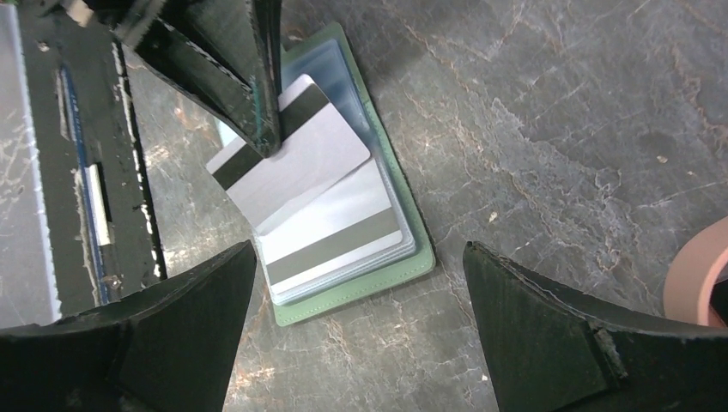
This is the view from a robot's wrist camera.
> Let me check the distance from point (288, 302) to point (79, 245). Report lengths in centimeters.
21.0 cm
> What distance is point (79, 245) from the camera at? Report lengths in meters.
0.302 m
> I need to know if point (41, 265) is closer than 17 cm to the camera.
Nope
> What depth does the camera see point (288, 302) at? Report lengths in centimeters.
21.5 cm
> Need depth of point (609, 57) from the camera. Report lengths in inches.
6.8 in
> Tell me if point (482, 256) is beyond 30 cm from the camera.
Nope
